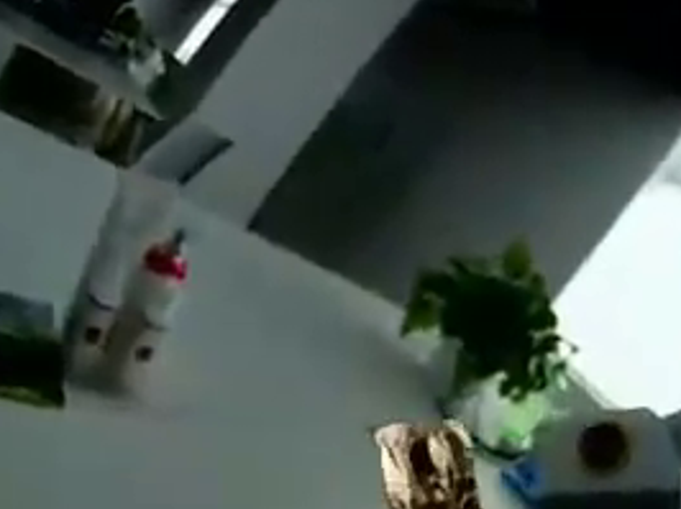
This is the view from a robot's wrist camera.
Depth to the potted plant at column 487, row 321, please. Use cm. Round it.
117

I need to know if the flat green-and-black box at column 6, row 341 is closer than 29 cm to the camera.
no

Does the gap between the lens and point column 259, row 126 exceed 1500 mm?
yes

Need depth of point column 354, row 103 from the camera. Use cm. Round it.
395

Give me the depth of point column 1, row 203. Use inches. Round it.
25

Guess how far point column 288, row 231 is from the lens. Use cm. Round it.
389

